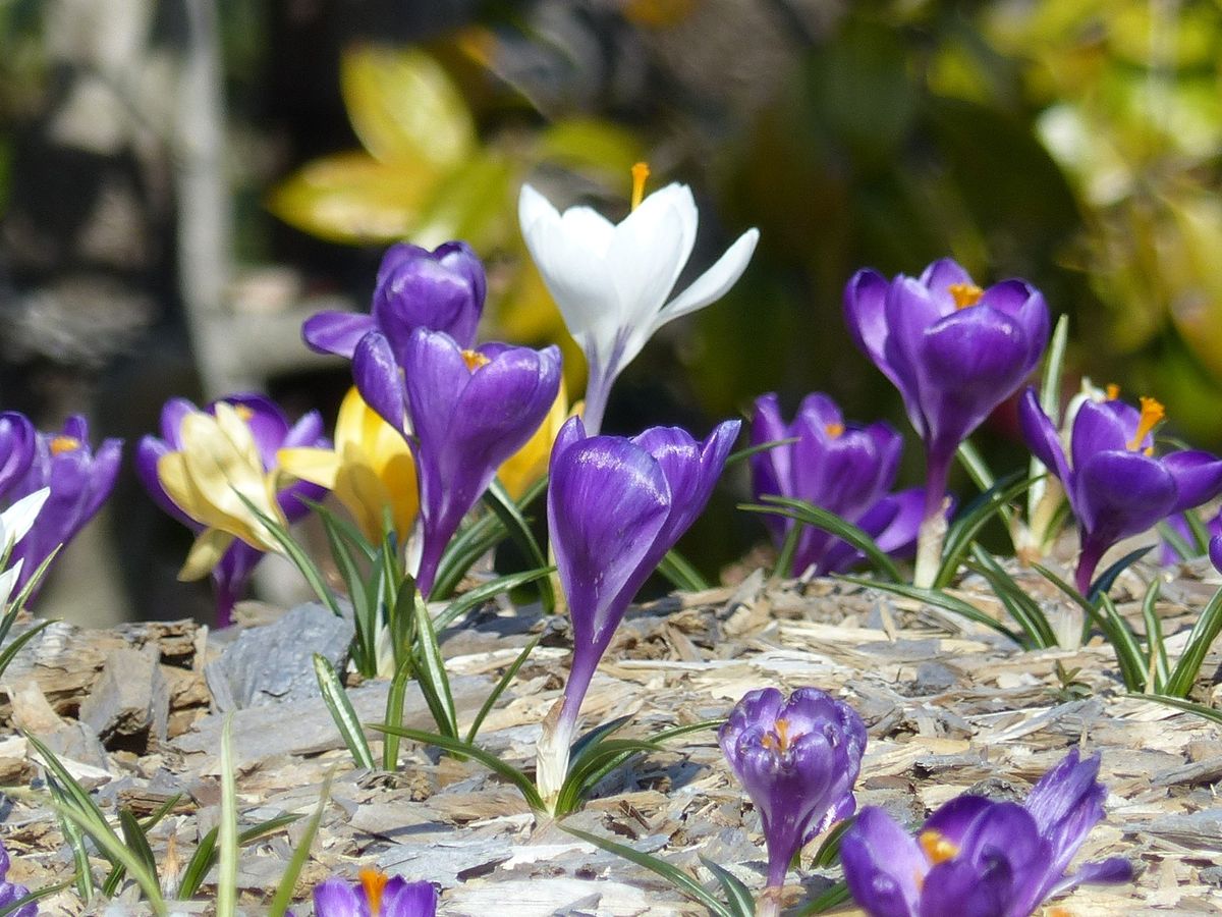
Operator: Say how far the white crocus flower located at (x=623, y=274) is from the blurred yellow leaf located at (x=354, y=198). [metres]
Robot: Approximately 0.529 m.
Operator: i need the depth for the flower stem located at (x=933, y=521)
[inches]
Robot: Approximately 29.8 in.
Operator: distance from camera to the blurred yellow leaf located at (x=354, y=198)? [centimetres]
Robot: Approximately 117.8 cm.
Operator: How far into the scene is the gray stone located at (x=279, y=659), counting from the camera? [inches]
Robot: Approximately 27.5 in.
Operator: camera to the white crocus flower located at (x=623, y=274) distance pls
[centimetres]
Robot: Approximately 67.2 cm.
